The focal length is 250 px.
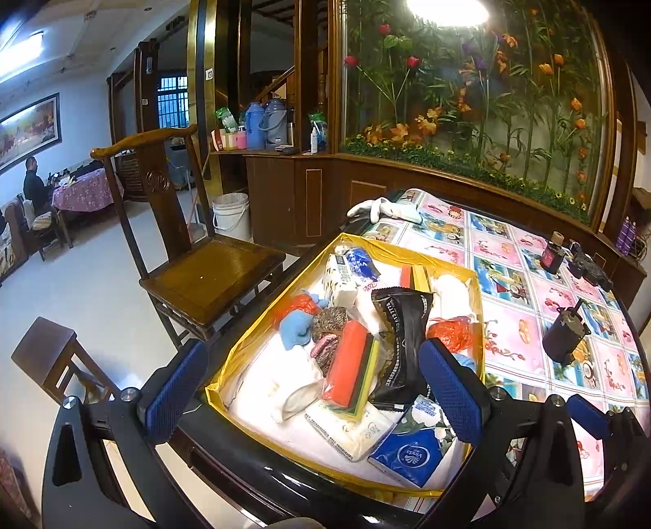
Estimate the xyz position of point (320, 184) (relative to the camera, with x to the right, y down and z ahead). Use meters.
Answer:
(0.047, -0.531, 1.561)

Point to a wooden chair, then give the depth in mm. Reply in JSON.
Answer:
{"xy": [204, 269], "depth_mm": 844}

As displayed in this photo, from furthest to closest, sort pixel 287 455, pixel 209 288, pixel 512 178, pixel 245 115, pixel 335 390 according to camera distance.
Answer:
1. pixel 245 115
2. pixel 512 178
3. pixel 209 288
4. pixel 335 390
5. pixel 287 455

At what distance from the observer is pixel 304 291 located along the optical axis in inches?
11.97

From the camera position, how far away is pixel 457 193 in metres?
1.175

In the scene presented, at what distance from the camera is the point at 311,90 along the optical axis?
54.48 inches

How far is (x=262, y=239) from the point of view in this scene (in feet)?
6.241

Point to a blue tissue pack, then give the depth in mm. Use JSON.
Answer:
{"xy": [411, 452], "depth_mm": 142}

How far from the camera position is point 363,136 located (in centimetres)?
137.0

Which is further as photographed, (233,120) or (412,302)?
(233,120)

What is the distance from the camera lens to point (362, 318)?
275 mm

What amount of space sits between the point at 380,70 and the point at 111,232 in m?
3.167

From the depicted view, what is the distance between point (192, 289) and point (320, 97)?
1476 millimetres

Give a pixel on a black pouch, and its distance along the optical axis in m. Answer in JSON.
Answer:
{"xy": [405, 326], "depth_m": 0.218}

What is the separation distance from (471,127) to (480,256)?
107.5 centimetres

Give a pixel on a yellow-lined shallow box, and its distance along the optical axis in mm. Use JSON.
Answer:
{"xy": [475, 293], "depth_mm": 287}

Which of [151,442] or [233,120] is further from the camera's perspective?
[233,120]

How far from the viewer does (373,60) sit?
1.066 m

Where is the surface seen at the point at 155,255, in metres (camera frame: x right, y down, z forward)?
(-1.362, -0.100, 1.862)

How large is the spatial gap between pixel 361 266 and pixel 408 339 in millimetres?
150

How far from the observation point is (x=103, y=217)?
260.6 centimetres
